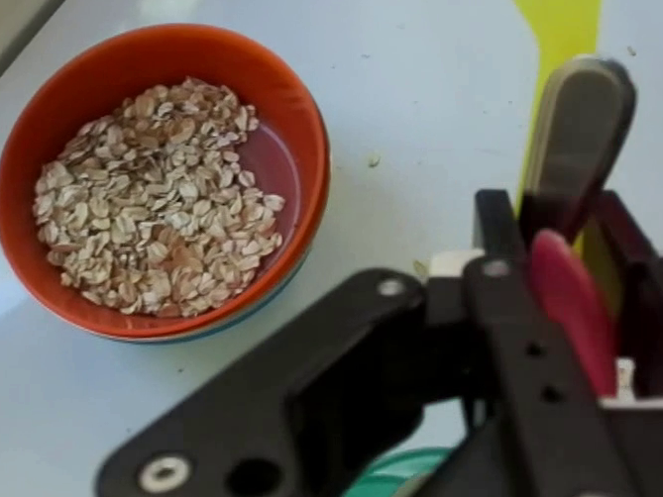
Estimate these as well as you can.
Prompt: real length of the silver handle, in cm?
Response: around 3.8 centimetres

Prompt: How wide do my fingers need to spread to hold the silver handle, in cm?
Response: Looks like 1.8 centimetres.

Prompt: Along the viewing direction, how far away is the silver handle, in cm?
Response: The depth is 14.9 centimetres.

